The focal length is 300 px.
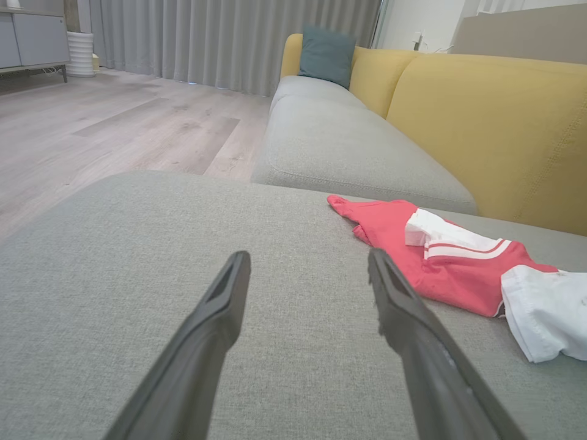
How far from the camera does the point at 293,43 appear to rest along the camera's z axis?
2611 millimetres

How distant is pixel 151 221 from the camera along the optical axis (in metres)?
0.35

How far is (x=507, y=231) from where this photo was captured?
0.47m

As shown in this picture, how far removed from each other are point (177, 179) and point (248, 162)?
117.6 centimetres

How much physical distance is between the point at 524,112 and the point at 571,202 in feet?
0.78

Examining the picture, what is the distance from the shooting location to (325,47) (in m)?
2.54

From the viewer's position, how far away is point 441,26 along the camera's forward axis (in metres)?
1.81

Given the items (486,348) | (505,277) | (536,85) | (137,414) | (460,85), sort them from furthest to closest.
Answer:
(460,85), (536,85), (505,277), (486,348), (137,414)

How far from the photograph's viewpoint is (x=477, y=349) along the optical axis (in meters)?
0.24

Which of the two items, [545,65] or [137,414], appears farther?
[545,65]

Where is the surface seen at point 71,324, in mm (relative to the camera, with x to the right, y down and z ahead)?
(-166, 78, 221)

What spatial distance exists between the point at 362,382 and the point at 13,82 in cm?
317.4

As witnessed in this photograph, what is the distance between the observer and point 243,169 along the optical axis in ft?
4.97

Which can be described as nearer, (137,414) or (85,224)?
(137,414)

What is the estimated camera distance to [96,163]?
4.287ft

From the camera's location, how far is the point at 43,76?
258.8cm

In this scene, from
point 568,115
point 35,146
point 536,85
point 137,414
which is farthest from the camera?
point 35,146

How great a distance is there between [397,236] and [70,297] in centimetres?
34.2

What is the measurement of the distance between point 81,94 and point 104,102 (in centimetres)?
25.5

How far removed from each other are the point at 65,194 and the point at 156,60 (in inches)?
118.19

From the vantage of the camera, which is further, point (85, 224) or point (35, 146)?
point (35, 146)

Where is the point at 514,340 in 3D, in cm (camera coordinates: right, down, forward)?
(20.5, 11.2, 25.7)

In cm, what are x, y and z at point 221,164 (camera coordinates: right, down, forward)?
(-36.0, -27.5, 152.3)
